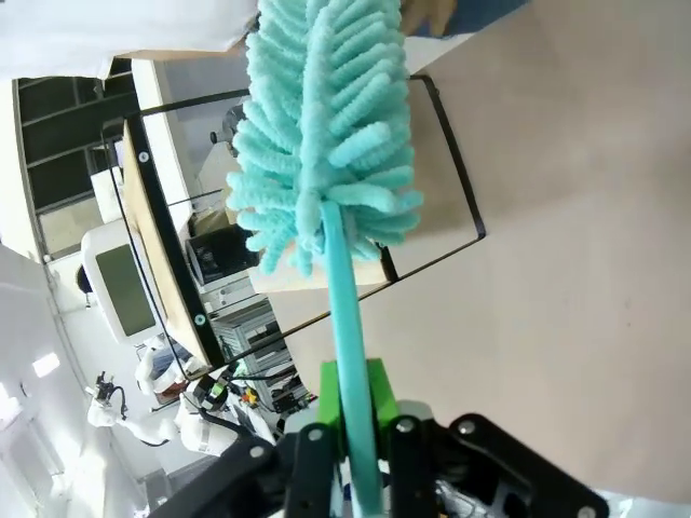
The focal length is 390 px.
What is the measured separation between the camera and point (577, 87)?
289mm

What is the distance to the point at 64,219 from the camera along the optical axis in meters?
4.212

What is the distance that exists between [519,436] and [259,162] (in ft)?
1.893

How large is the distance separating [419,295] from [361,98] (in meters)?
0.559

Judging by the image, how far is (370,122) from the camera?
14.9 cm

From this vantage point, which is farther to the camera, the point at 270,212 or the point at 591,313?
the point at 591,313

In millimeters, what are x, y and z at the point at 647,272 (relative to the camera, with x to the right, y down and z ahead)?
(286, 1, 286)

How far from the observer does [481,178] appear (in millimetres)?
453

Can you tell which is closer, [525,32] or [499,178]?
[525,32]

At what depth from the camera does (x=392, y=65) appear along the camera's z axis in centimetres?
14.4

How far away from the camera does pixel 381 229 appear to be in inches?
6.05

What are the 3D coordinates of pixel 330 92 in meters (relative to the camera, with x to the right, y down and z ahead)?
(-0.003, -0.071, 0.145)

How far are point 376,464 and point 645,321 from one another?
1.145 feet

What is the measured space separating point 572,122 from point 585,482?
0.468 meters

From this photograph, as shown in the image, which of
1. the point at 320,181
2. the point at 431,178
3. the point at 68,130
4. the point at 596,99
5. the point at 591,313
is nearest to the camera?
the point at 320,181

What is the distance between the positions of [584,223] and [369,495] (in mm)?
356

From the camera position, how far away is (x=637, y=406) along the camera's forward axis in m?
0.326

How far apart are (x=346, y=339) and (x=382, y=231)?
0.052 metres

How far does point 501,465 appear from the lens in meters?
0.083

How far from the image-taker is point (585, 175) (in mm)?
321

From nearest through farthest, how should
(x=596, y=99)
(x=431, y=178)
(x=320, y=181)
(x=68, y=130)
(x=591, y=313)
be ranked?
(x=320, y=181) < (x=596, y=99) < (x=591, y=313) < (x=431, y=178) < (x=68, y=130)

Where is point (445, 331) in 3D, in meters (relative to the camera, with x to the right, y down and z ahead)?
(0.178, 0.101, 0.638)

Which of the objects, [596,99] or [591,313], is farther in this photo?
[591,313]
